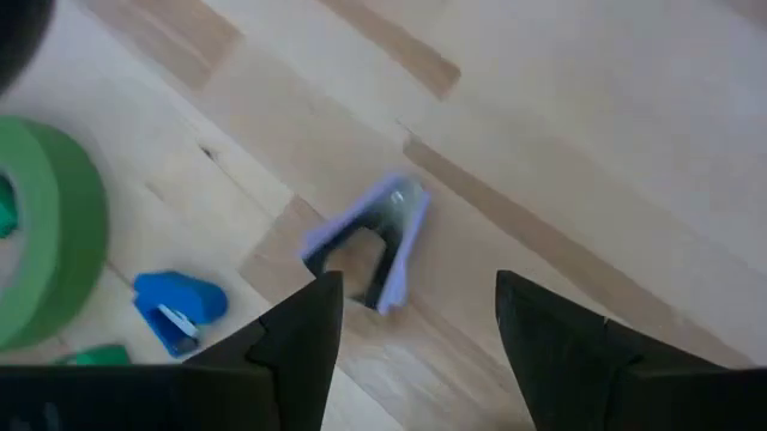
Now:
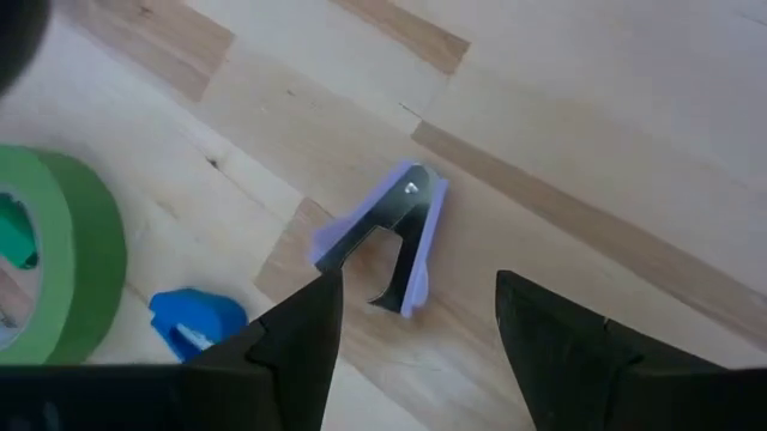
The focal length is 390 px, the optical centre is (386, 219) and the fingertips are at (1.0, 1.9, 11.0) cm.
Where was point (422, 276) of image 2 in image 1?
[401, 278]
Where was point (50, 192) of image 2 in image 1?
[38, 163]
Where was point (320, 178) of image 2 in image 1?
[312, 179]
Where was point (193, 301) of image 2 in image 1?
[178, 284]
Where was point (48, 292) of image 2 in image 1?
[27, 264]
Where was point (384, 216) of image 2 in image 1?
[370, 219]
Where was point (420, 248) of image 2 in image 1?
[399, 252]
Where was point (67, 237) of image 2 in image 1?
[53, 210]
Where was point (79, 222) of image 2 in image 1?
[65, 195]
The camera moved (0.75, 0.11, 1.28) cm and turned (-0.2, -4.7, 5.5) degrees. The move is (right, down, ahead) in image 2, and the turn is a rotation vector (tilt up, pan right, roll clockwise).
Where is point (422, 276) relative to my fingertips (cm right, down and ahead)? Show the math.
Match in image 1: (401, 278)
Lens distortion: small
Corrected for the turn = (401, 278) rotated by (0.2, 4.7, -5.5) degrees = (439, 274)
Shift in x = 439 - 422 = 17 px
Pixels from centre = 439 - 386 = 53 px
Depth = (focal length * move right - pixels from centre * move ahead) / shift = (390 * 0.75 - 53 * 1.28) / 17 = (292.5 - 67.84) / 17 = 224.66 / 17 = 13.2 cm
Right of the camera = (x - centre x) * depth / focal length = (422 - 386) * 13.2 / 390 = 1.2 cm
Down from the camera = (y - centre y) * depth / focal length = (276 - 219) * 13.2 / 390 = 1.9 cm
Offset = (right, down, depth) - fingertips = (1.2, 1.9, 13.2) - (1.0, 1.9, 11.0) = (0.2, 0.0, 2.2) cm
Between the fingers? no
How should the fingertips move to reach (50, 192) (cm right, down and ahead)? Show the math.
Match in image 1: (38, 163)
Lens distortion: small
Corrected for the turn = (38, 163) rotated by (0.2, 4.7, -5.5) degrees = (88, 195)
Shift in x = 88 - 50 = 38 px
Pixels from centre = 88 - 386 = -298 px
Depth = (focal length * move right - pixels from centre * move ahead) / shift = (390 * 0.75 - (-298) * 1.28) / 38 = (292.5 - (-381.44)) / 38 = 673.94 / 38 = 17.7 cm
Right of the camera: about -15.5 cm
Down from the camera: about -1.3 cm
Offset = (right, down, depth) - fingertips = (-15.5, -1.3, 17.7) - (1.0, 1.9, 11.0) = (-16.5, -3.2, 6.7) cm
Between the fingers? no
